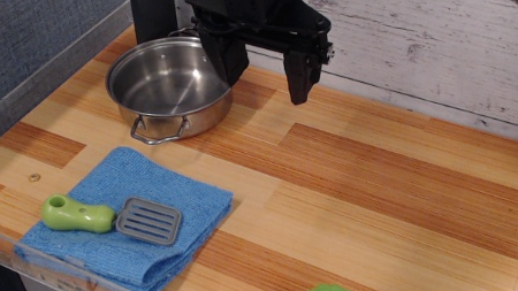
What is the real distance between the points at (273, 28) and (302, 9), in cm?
2.2
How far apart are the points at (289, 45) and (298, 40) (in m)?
0.01
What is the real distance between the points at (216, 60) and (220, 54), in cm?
0.7
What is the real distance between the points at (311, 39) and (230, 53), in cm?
7.3
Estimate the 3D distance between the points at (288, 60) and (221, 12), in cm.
5.2
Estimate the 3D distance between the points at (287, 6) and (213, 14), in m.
0.05
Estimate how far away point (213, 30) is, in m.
0.46
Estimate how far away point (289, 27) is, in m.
0.42
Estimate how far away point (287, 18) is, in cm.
42.5
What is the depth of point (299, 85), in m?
0.45
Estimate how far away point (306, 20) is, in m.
0.42
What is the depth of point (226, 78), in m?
0.49
